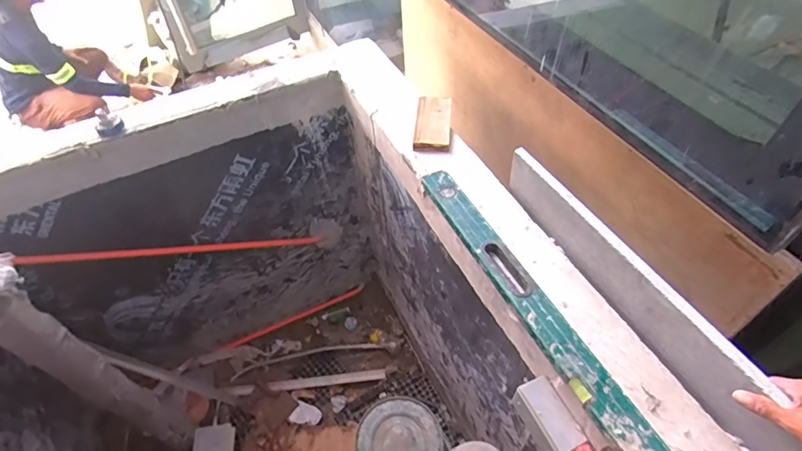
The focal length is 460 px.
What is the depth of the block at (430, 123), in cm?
107.9
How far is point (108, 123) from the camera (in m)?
1.109
